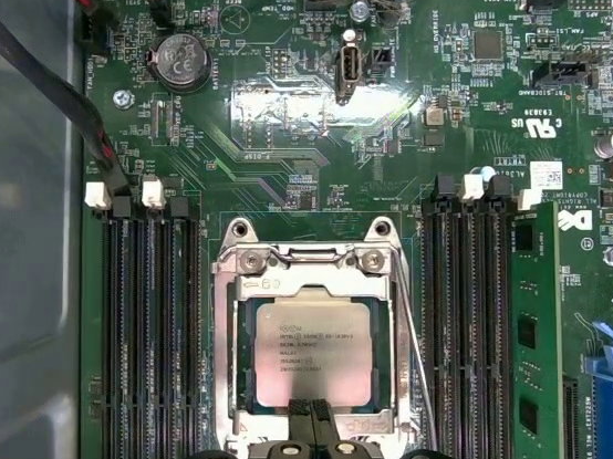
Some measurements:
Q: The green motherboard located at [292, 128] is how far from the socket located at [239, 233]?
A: About 47 mm.
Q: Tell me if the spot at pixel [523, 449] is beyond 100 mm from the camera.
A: Yes.
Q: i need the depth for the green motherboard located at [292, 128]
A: About 174 mm.
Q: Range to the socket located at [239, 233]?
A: About 173 mm.
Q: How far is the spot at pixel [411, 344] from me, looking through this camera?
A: About 169 mm.
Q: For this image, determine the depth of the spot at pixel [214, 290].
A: About 168 mm.
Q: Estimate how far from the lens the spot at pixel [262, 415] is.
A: About 160 mm.
